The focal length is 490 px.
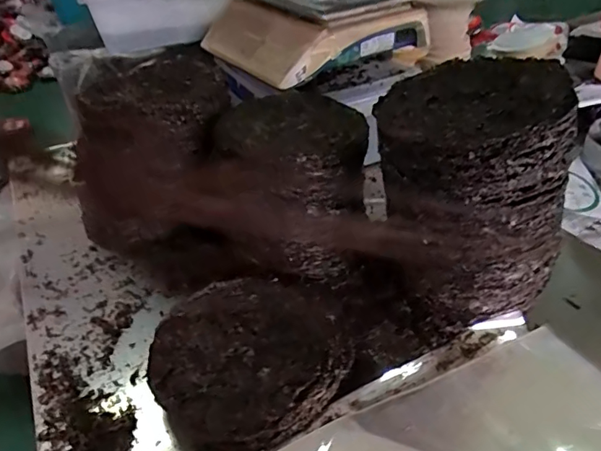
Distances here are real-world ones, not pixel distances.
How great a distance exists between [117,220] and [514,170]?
56.5cm

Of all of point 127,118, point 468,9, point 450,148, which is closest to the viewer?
point 450,148

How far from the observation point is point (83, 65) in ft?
3.555

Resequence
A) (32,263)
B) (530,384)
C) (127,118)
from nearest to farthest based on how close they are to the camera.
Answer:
(530,384) < (127,118) < (32,263)

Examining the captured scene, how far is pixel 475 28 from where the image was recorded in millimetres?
2125

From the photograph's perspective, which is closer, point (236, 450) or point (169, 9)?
point (236, 450)

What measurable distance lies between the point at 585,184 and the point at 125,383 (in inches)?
31.53

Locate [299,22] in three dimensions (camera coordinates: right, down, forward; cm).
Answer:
(-0.1, -35.3, 85.0)

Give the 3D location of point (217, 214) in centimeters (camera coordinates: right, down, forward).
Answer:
(-11.4, -1.5, 67.1)

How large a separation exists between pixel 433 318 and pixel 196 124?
1.327ft

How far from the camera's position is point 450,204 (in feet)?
1.642

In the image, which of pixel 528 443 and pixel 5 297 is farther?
pixel 5 297

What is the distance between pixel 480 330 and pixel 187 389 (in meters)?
0.358

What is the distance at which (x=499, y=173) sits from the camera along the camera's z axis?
18.27 inches

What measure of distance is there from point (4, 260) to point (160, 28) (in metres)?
0.857

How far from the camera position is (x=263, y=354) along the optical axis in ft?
1.780

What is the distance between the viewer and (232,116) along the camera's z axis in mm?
669

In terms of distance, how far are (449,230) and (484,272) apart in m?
0.069

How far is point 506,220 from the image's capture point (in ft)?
1.655

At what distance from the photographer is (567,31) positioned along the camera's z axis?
1494 millimetres

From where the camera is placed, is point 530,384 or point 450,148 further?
point 530,384

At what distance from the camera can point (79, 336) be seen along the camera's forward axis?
636 mm

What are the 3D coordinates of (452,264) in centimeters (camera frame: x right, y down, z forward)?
(17.0, 4.4, 54.7)
